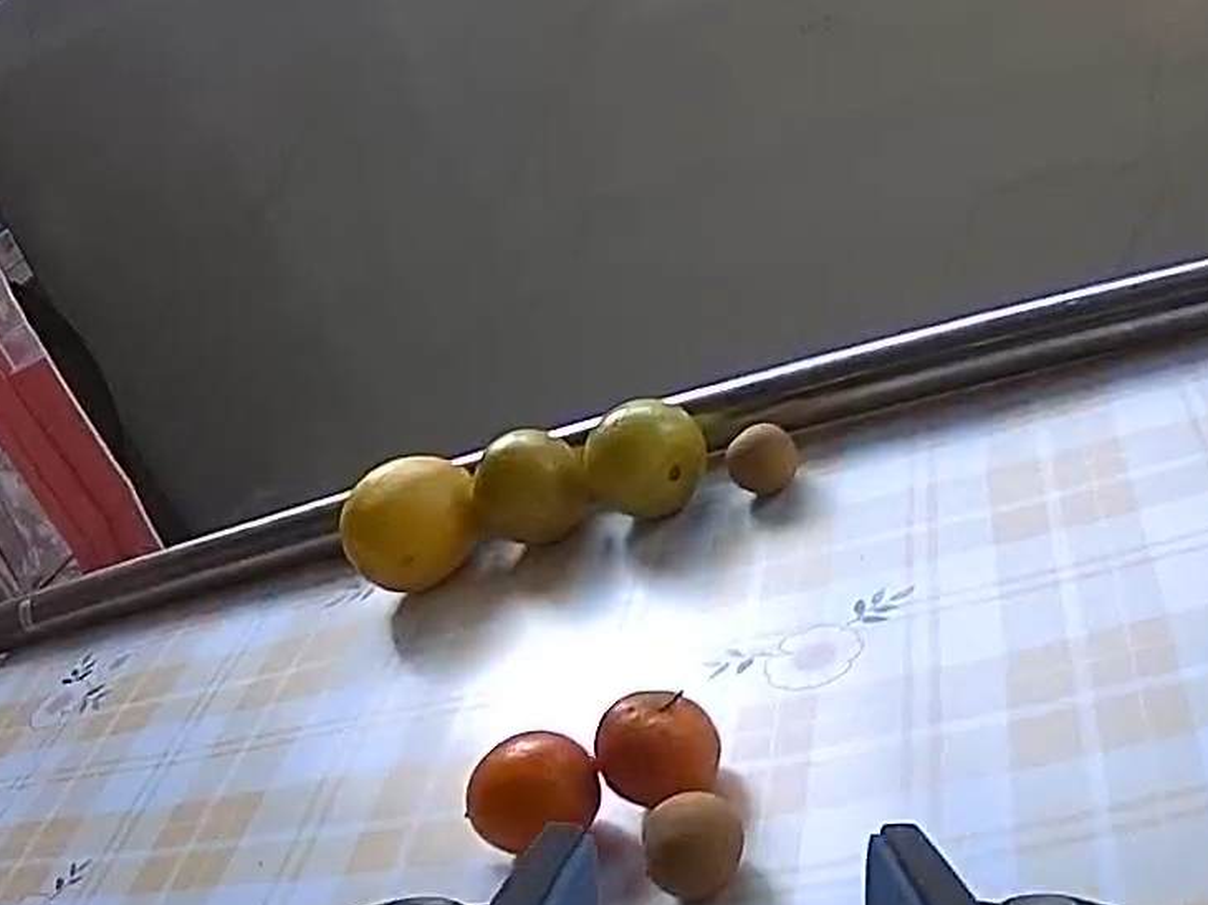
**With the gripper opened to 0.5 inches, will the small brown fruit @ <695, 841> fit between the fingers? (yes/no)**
No

